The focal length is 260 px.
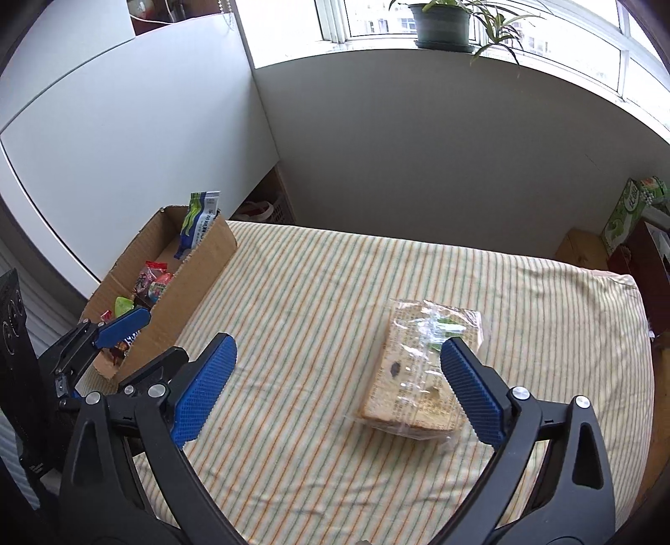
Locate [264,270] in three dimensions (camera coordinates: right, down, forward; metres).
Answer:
(-0.091, 0.007, 0.317)

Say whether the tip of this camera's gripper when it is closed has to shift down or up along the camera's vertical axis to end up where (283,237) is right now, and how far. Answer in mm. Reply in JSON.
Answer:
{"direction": "up", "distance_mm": 74}

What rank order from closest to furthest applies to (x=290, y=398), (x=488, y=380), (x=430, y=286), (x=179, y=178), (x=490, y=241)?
(x=488, y=380) → (x=290, y=398) → (x=430, y=286) → (x=179, y=178) → (x=490, y=241)

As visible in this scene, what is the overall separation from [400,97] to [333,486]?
69.9 cm

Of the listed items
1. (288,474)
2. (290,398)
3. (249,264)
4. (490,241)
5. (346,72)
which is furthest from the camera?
(490,241)

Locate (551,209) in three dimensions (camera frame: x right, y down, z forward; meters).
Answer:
(0.631, -0.163, 0.549)

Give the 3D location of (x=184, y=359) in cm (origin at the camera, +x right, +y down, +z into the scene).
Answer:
(-10.3, 6.4, 14.5)

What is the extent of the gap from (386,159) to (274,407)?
646 millimetres

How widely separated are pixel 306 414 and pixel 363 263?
0.582ft

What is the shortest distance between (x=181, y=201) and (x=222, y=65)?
1.170 ft

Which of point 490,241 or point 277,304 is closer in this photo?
point 277,304

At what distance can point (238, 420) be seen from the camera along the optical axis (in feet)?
0.674

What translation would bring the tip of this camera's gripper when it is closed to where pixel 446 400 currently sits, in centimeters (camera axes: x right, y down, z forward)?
(8.0, 6.4, 3.0)

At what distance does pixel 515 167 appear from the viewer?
52.0 centimetres

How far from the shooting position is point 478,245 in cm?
76.5

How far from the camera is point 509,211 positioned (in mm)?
623

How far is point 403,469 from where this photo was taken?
6.31 inches

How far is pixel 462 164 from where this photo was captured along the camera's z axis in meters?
0.585

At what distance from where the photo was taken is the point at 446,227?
76.6cm

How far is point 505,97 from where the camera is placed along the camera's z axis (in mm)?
399

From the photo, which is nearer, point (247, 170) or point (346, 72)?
point (346, 72)

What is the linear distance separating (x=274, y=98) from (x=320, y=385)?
712mm

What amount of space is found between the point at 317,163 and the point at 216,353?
740mm

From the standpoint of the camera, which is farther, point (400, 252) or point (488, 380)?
point (400, 252)

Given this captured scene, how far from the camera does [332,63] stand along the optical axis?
0.485 metres

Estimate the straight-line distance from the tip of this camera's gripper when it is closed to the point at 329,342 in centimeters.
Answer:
12.6

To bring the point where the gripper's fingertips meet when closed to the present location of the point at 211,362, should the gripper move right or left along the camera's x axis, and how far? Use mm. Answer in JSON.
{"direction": "left", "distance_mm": 47}
